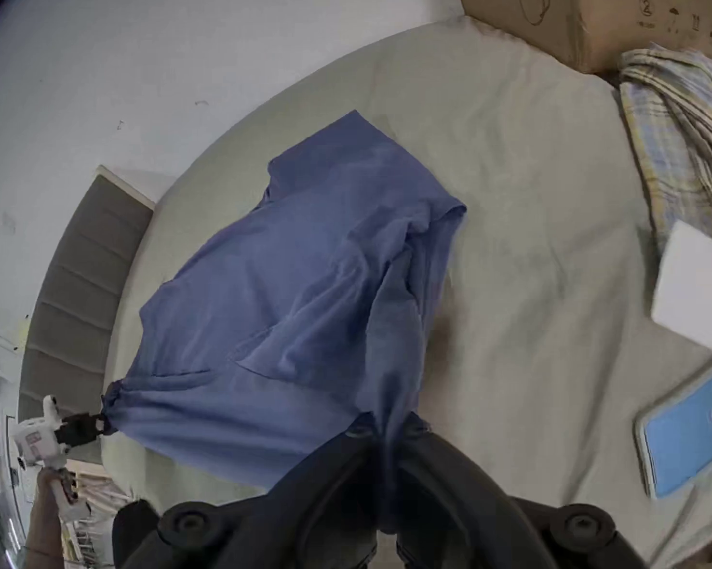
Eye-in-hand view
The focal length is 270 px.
Query: camera to the spot at [450, 280] distance pls
[m] Format: JSON
Result: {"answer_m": 0.215}
Query: depth from camera for the spot at [530, 80]
[m] Format: JSON
Result: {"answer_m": 0.271}
Query: Is the gap between the camera and the spot at [452, 87] smaller than 0.8 m? Format: JSON
Result: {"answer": true}
Query: checking depth order, the spot at [260, 174] or the spot at [422, 116] nearer the camera? Format: JSON
Result: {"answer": "spot at [422, 116]"}
